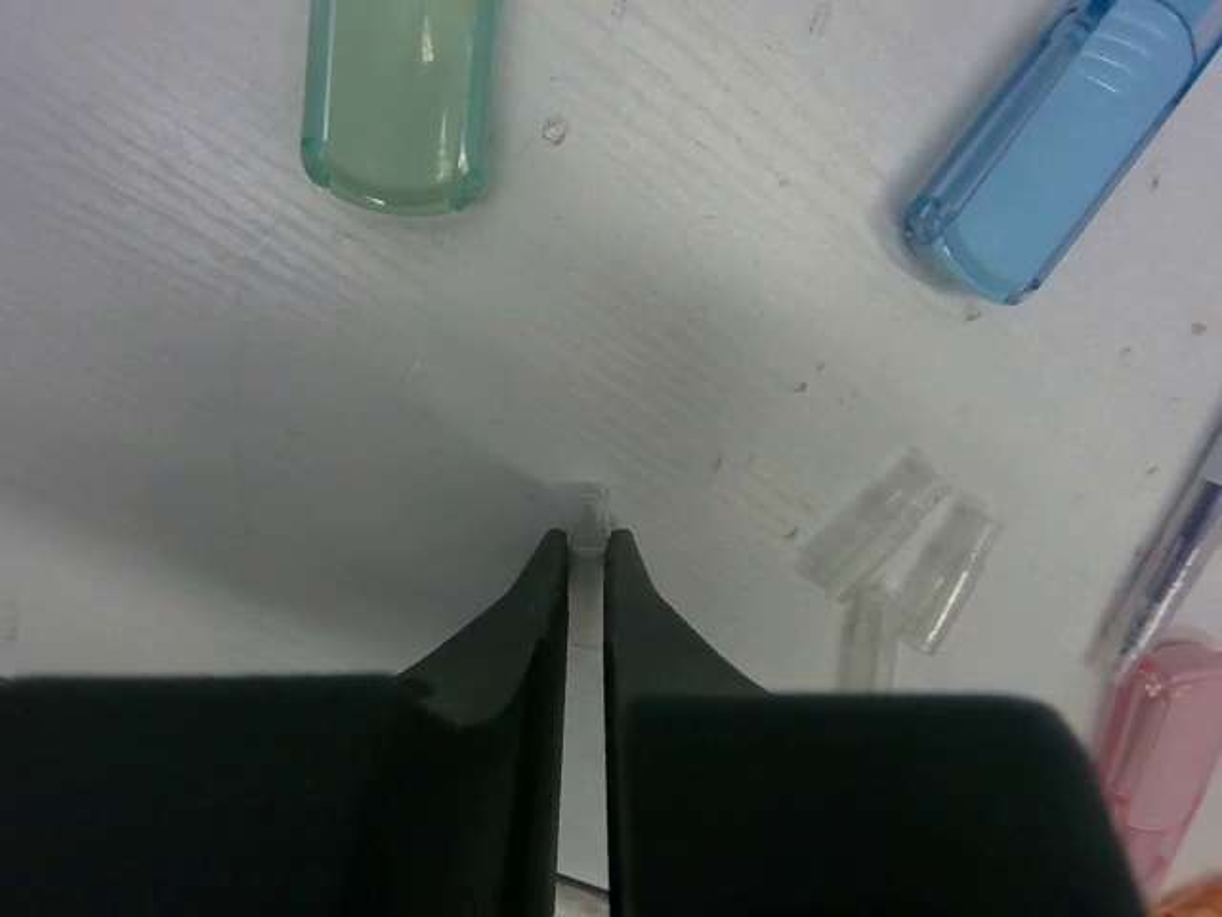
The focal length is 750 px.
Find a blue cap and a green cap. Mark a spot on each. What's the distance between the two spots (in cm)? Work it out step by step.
Blue cap: pixel (1053, 132), depth: about 12.0 cm
Green cap: pixel (398, 104), depth: about 10.8 cm
Offset in the image plane: about 10.3 cm
Depth offset = 12.0 - 10.8 = 1.2 cm
Straight-line distance = sqrt(offset in the image plane^2 + depth offset^2) = sqrt(10.3^2 + 1.2^2) = 10.4 cm
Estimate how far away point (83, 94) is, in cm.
11.3
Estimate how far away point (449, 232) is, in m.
0.13
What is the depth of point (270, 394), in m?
0.13
